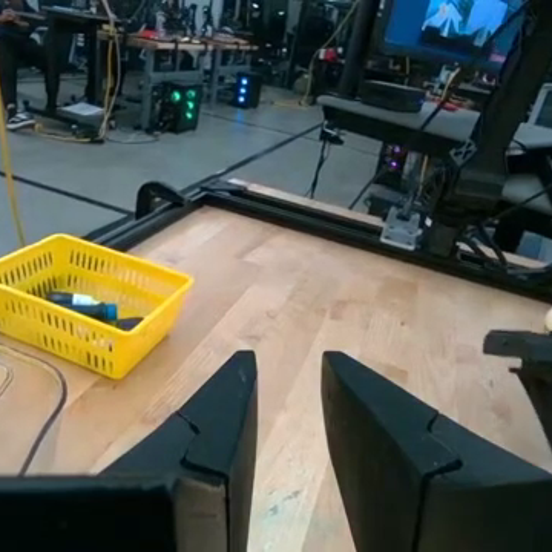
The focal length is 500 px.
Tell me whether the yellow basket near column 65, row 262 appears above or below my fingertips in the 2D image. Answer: In the 2D image, the yellow basket near column 65, row 262 is above the fingertips.
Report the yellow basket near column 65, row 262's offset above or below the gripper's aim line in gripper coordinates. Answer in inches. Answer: Shift 4 inches down.
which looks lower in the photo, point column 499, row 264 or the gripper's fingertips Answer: In the photo, the gripper's fingertips appear lower than point column 499, row 264.
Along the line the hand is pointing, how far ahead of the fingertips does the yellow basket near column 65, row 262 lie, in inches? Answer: 14 inches more.
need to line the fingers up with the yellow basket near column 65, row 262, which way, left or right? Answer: Left, judging by the image.
